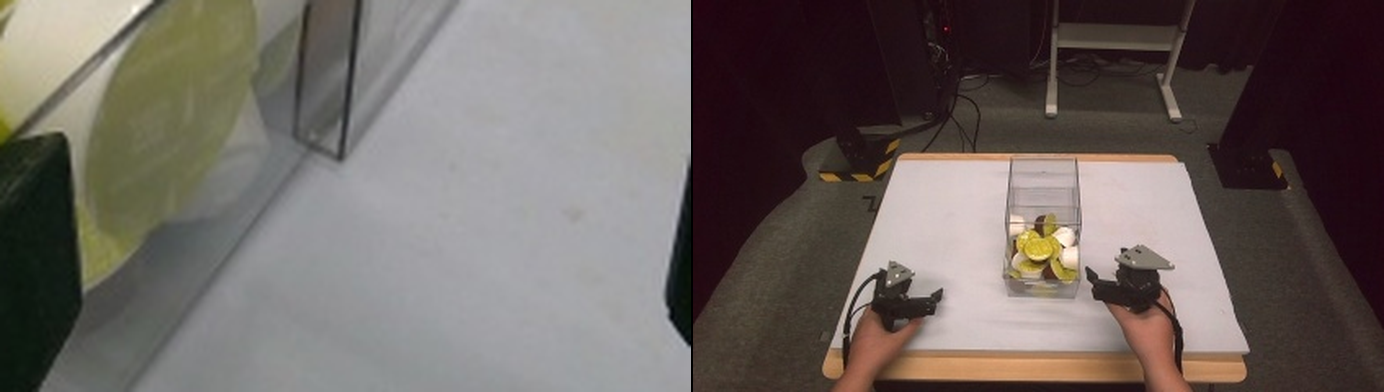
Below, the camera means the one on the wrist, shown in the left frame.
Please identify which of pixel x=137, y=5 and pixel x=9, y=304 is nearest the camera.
pixel x=9, y=304
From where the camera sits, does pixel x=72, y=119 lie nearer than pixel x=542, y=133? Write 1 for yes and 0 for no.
1
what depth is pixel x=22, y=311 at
0.080 metres
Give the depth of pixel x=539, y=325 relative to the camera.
0.206 metres
